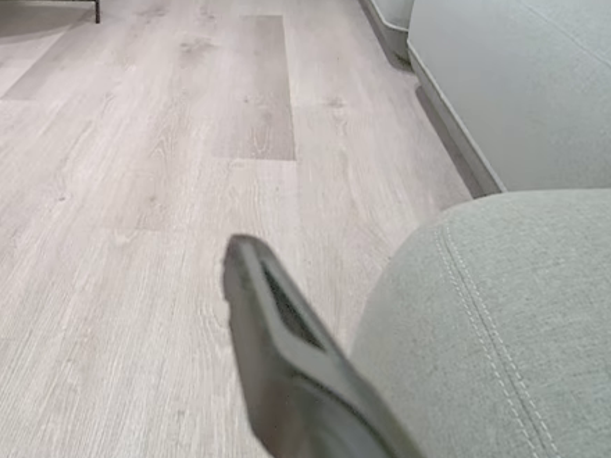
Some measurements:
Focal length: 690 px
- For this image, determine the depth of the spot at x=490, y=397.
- 0.41 m.
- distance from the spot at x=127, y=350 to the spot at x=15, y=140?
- 0.75 m.
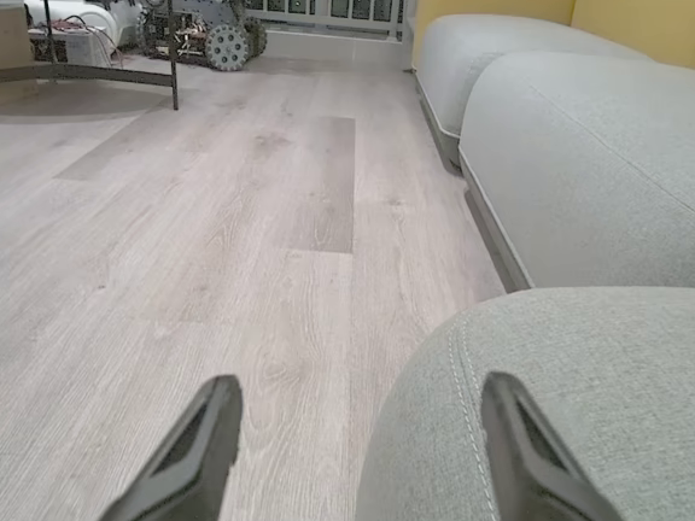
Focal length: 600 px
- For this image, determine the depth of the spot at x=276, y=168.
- 1.72 m.
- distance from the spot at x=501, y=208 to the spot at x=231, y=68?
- 2.30 m.
